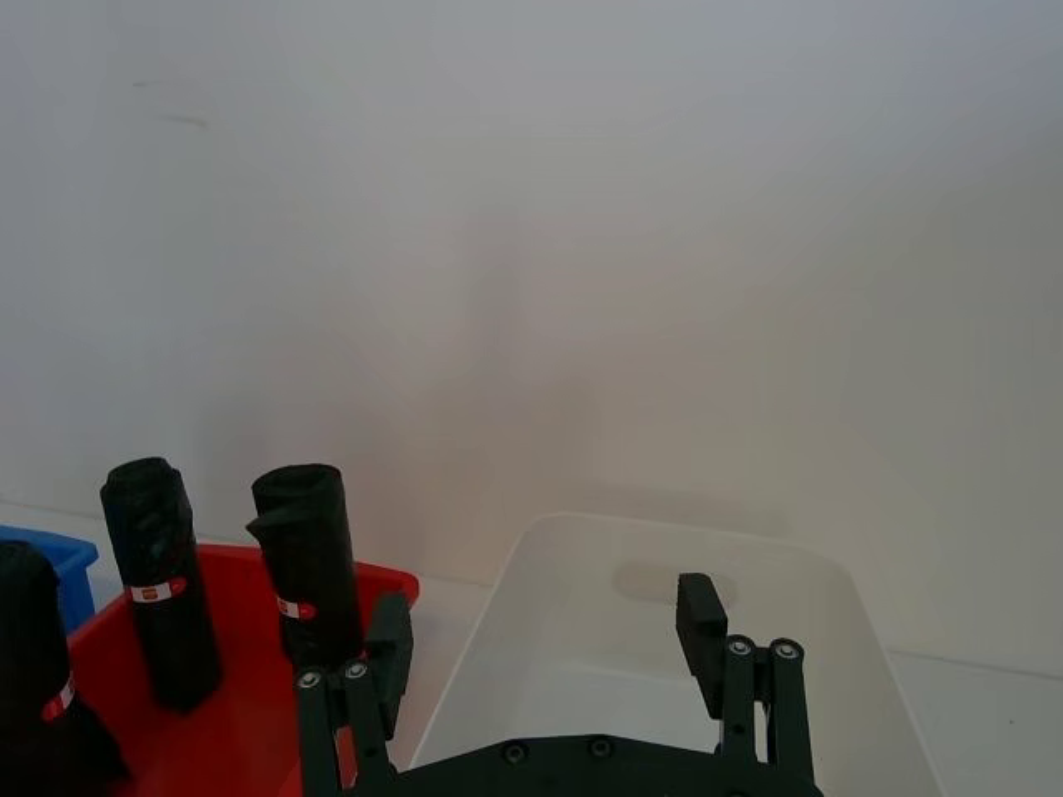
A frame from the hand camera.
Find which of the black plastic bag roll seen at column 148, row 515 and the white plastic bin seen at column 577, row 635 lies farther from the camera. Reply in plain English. It's the white plastic bin.
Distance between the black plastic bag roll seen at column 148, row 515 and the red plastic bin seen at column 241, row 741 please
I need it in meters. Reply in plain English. roughly 0.148 m
